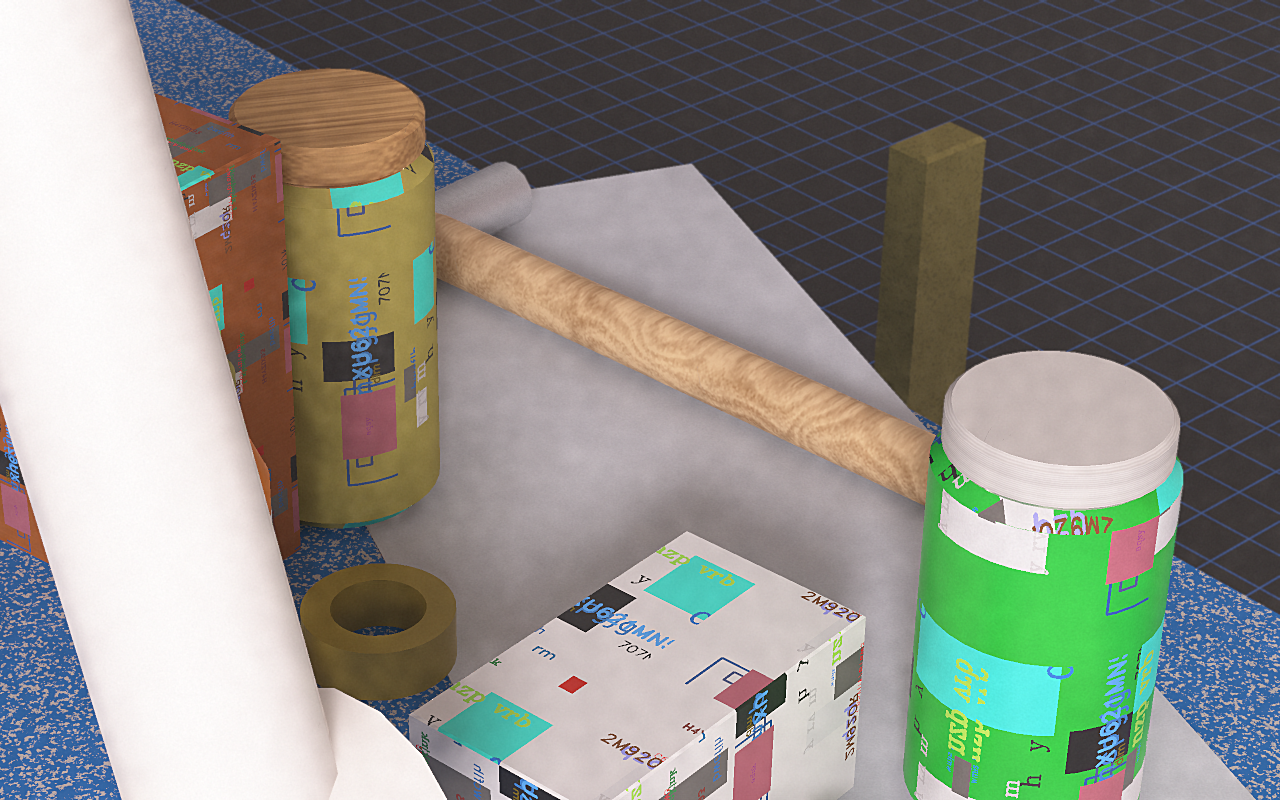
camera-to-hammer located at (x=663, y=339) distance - 1.109 metres
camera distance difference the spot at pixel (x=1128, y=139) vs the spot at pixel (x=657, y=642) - 2.520 metres
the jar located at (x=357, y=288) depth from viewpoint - 0.980 metres
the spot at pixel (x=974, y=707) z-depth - 0.861 metres
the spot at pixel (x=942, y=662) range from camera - 0.864 metres
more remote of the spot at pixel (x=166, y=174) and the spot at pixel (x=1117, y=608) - the spot at pixel (x=1117, y=608)
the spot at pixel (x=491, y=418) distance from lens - 1.101 metres
